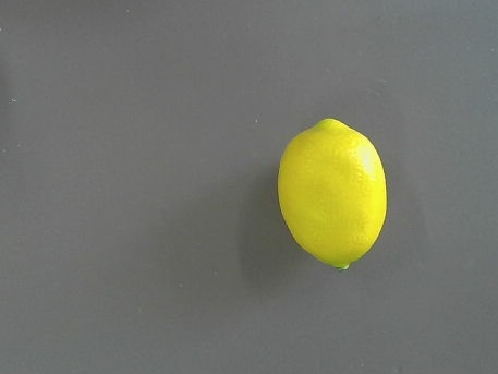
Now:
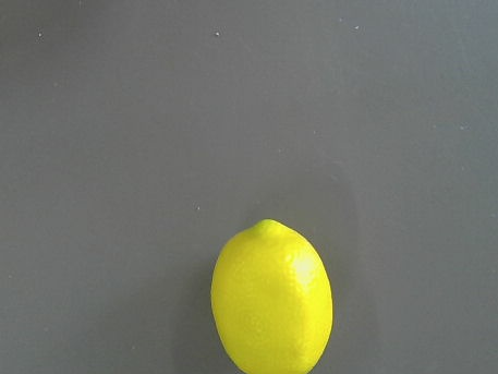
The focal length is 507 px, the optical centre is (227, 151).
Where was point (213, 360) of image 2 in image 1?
[274, 255]
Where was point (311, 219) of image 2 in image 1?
[360, 129]
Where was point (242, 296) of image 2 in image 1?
[310, 176]
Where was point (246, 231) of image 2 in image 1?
[309, 129]
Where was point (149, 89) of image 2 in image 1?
[214, 15]
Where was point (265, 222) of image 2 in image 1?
[327, 120]
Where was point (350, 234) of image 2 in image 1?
[395, 143]
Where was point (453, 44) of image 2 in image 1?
out of view
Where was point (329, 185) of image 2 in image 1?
[376, 99]
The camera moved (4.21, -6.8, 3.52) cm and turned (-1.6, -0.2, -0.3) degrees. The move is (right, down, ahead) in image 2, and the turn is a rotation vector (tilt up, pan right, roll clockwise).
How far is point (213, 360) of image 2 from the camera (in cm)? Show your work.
In image 1: (274, 255)
Lens distortion: small
Corrected for the turn = (274, 255) rotated by (1.6, 0.2, 0.3) degrees = (275, 241)
Disparity in y = 241 - 360 = -119 px
Pixels from centre = 241 - 151 = 90 px
Depth = (focal length * move down - pixels from centre * move ahead) / disparity = (507 * (-6.8) - 90 * 3.52) / (-119) = (-3447.6 - 316.8) / (-119) = -3764.4 / (-119) = 31.6 cm
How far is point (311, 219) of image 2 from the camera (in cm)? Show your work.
In image 1: (360, 129)
Lens distortion: small
Corrected for the turn = (360, 129) rotated by (1.6, 0.2, 0.3) degrees = (362, 115)
Disparity in y = 115 - 219 = -104 px
Pixels from centre = 115 - 151 = -36 px
Depth = (focal length * move down - pixels from centre * move ahead) / disparity = (507 * (-6.8) - (-36) * 3.52) / (-104) = (-3447.6 - (-126.72)) / (-104) = -3320.88 / (-104) = 31.9 cm
